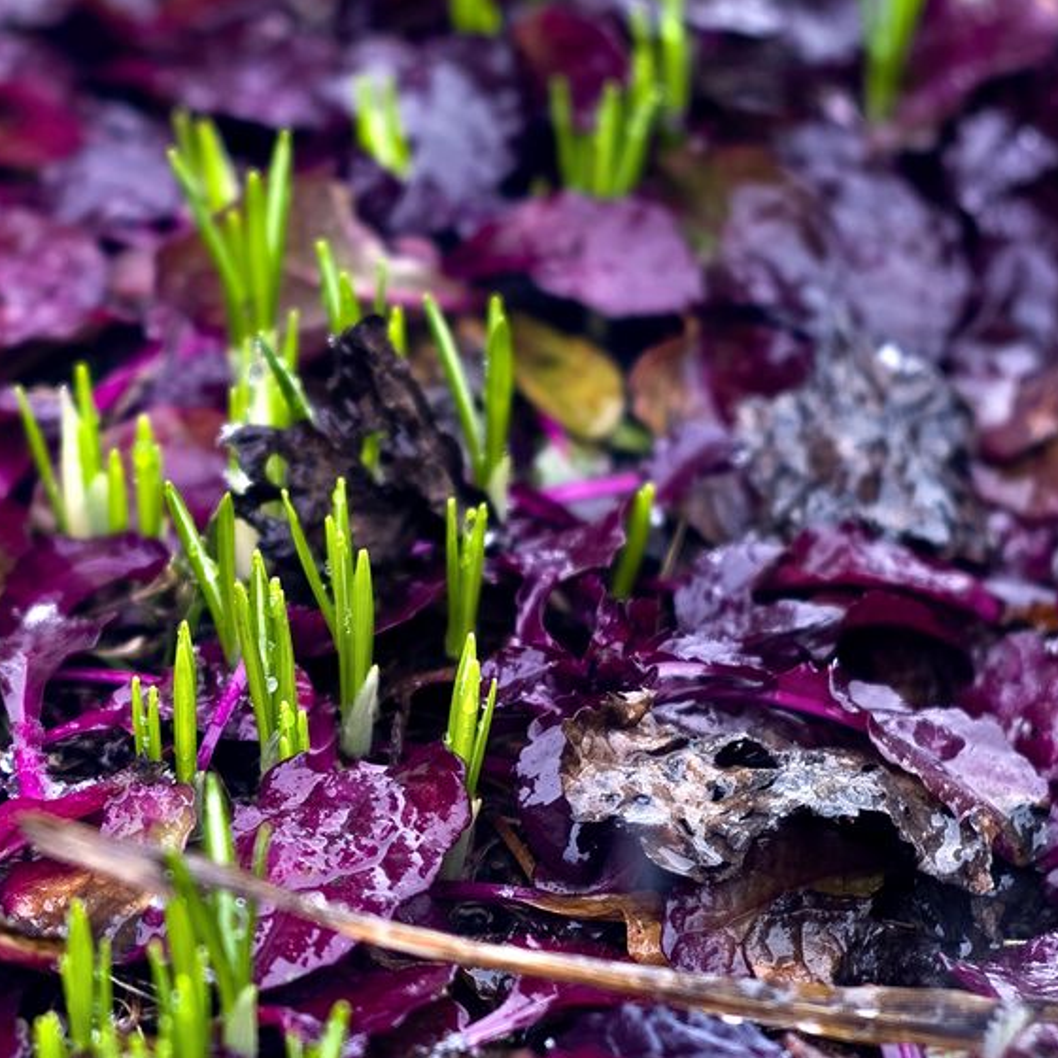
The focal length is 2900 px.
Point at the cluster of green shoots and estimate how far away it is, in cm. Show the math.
Pixel: (342, 616)
Endpoints: (339, 480), (367, 754)
Size in the image = sqrt((367 - 339)^2 + (754 - 480)^2) = 275 px
Real size ≈ 4.3 cm
Distance from the camera = focal length * real size / size in the image = 2900 * 4.3 / 275 = 45.3 cm
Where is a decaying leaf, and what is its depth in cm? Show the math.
Pixel: (747, 796)
Endpoints: (563, 766), (989, 849)
Size in the image = sqrt((989 - 563)^2 + (849 - 766)^2) = 434 px
Real size ≈ 6.8 cm
Distance from the camera = focal length * real size / size in the image = 2900 * 6.8 / 434 = 45.4 cm
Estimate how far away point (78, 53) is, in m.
0.66
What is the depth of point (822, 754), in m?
0.47
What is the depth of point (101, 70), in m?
0.64
